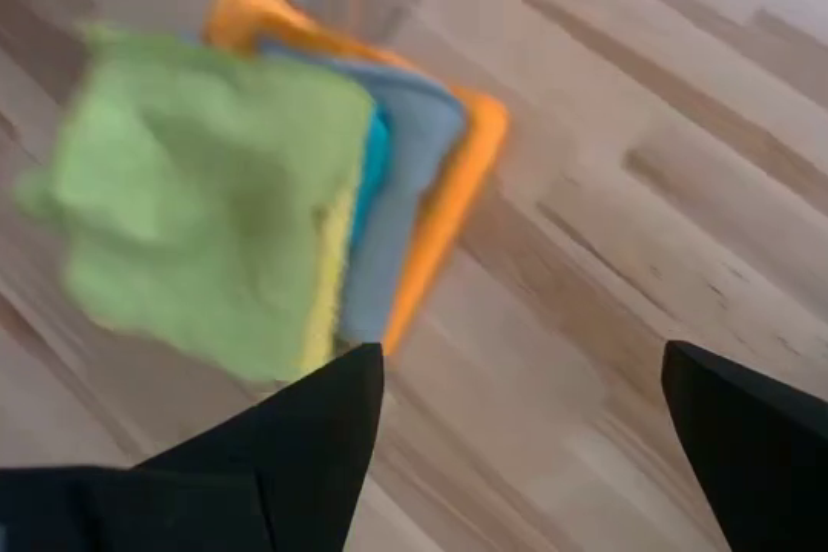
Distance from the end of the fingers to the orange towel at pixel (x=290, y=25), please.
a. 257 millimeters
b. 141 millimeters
a. 257 millimeters
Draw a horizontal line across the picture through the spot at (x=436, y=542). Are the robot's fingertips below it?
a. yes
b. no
b. no
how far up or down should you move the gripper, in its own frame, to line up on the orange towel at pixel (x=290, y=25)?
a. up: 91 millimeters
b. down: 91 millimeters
a. up: 91 millimeters
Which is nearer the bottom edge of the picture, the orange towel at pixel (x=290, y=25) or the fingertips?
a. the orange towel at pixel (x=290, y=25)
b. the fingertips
b. the fingertips
